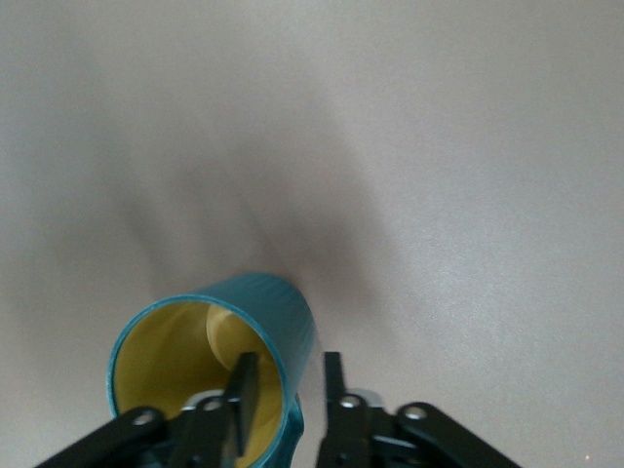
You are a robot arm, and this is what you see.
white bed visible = 0
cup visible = 1
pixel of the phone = Phone not found
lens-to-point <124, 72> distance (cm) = 25.8
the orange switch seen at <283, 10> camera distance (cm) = Not in the image
